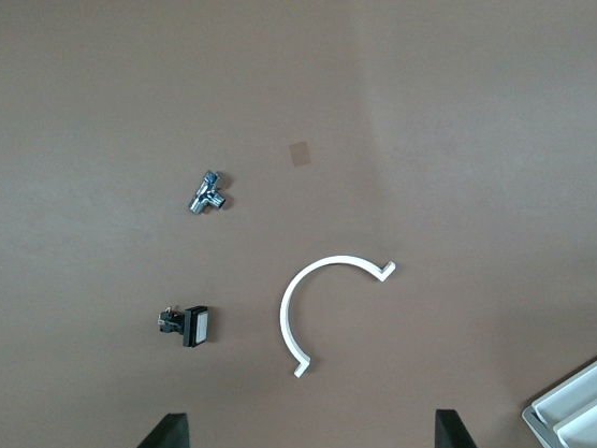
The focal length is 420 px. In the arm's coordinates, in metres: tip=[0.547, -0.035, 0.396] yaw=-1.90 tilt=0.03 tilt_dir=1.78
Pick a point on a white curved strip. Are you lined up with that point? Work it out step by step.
White curved strip: at (383, 273)
Going straight down, the gripper lands at: (340, 278)
Offset right in the picture ~ 0.056 m
Offset up in the picture ~ 0.009 m
Picture right, in the arm's axes = (cos(yaw), sin(yaw)) = (cos(-1.90), sin(-1.90)) = (-0.323, -0.946)
Picture up, in the arm's axes = (-sin(yaw), cos(yaw)) = (0.946, -0.323)
Move = offset right * picture right + offset up * picture up = 0.056 * (-0.323, -0.946) + 0.009 * (0.946, -0.323) = (-0.010, -0.056) m
Goal = tip + move = (0.547, -0.035) + (-0.010, -0.056) = (0.537, -0.091) m
Distance to move = sqrt((-0.010)**2 + (-0.056)**2) = 0.057 m
Lined up (within 0.02 m)? 0.057 >= 0.02, so no
